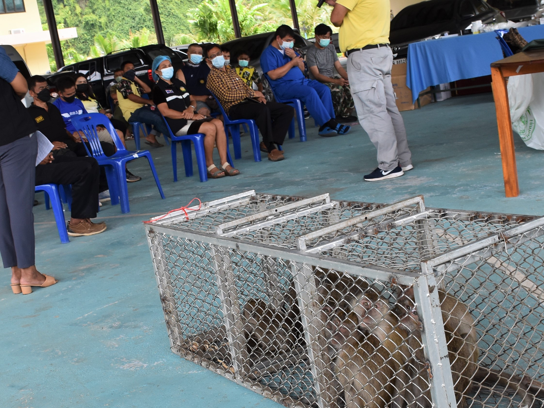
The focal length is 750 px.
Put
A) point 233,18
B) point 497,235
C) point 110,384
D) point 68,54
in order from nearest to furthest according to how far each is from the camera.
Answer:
point 497,235 < point 110,384 < point 233,18 < point 68,54

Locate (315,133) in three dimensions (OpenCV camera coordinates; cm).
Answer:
(52, -83, 886)

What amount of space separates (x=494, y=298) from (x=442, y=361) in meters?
1.26

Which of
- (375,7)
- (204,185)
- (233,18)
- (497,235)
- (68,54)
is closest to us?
(497,235)

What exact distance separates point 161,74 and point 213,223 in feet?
15.4

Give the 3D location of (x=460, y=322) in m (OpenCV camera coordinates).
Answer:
(0.53, 0.34, 2.14)

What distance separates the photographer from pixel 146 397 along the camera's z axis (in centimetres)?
265

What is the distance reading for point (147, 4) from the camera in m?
40.1

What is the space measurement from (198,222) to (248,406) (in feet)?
2.37

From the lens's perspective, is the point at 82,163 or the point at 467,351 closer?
the point at 467,351

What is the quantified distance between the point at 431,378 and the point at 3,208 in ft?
9.62

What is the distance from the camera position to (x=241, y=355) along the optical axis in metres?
2.65

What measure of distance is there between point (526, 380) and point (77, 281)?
8.90 ft

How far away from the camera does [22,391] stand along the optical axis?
9.43 ft

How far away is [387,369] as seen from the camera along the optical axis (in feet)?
7.12

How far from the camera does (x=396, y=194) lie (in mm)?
4892

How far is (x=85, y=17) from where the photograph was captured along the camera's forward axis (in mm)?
38728

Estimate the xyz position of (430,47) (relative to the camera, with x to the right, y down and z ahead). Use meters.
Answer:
(1.62, -1.61, 7.74)

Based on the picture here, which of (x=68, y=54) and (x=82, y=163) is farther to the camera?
(x=68, y=54)

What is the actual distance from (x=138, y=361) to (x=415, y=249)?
4.35 feet

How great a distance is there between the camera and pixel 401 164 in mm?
5641

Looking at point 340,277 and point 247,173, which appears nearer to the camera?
point 340,277

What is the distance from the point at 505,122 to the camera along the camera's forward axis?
4.44 metres
